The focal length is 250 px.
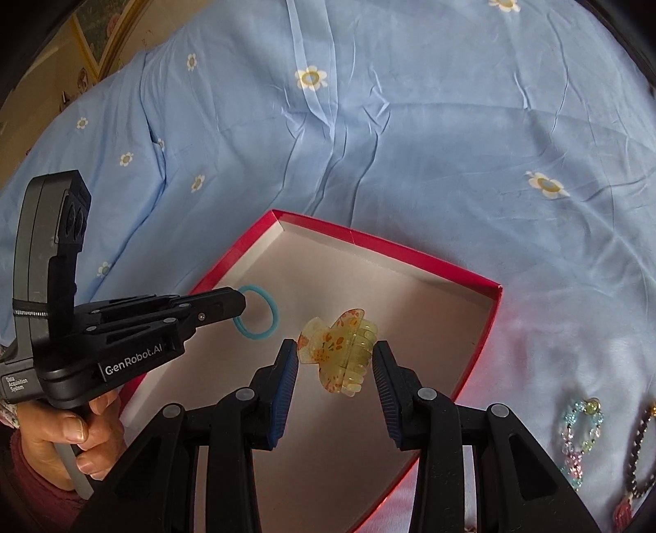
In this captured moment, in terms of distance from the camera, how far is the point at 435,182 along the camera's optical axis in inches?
8.32

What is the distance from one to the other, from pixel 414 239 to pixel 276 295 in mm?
119

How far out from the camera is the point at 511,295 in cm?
13.4

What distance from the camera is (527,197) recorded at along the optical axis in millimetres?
165

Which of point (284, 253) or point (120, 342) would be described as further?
point (284, 253)

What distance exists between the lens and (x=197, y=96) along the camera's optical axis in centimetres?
37.2

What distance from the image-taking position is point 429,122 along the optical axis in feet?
0.807

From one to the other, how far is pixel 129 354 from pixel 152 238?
471mm

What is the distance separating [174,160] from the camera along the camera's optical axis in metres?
0.517

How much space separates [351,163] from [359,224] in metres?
0.110

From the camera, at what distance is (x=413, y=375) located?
0.296 feet

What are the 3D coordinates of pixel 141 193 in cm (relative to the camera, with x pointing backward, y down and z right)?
(-51.6, -24.3, -52.8)

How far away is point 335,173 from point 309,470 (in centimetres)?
29.4

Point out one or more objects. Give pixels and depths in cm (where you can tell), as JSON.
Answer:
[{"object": "beaded bracelet", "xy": [580, 434]}, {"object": "blue flowered sheet", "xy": [410, 143], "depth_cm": 25.8}, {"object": "yellow hair clip", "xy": [340, 352], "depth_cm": 11.6}, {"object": "dark bead chain", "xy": [635, 450]}]

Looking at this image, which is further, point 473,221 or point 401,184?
point 401,184

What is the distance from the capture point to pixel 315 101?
287mm

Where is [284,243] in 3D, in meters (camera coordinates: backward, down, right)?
(-0.240, -0.037, -0.047)
